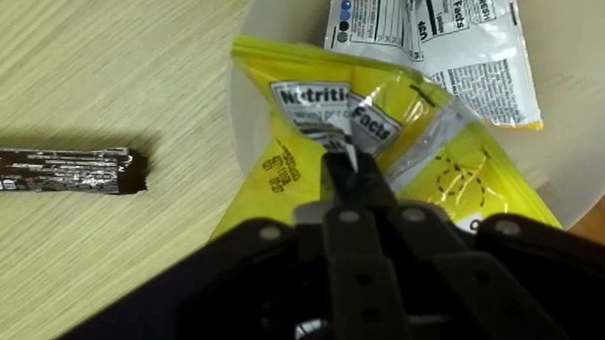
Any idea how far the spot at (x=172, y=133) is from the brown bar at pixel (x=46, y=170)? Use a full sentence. The 3D distance between the spot at (x=172, y=133) and the brown bar at pixel (x=46, y=170) comes to 8.5 cm.
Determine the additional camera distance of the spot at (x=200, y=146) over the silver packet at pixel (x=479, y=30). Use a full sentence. The distance from the camera to the spot at (x=200, y=146) minus the distance to the silver packet at pixel (x=479, y=30) comes out to 6.3 cm.
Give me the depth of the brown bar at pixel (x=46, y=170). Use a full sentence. The range from the camera to the brown bar at pixel (x=46, y=170) is 35.5 cm.
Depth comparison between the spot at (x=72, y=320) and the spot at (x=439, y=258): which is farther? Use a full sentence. Of the spot at (x=72, y=320) and the spot at (x=439, y=258), the more remote from the camera is the spot at (x=72, y=320).
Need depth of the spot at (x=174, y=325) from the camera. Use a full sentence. The z-distance from the camera to the spot at (x=174, y=325) is 9.3 cm.
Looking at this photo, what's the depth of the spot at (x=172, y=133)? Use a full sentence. Looking through the camera, the spot at (x=172, y=133) is about 37.3 cm away.
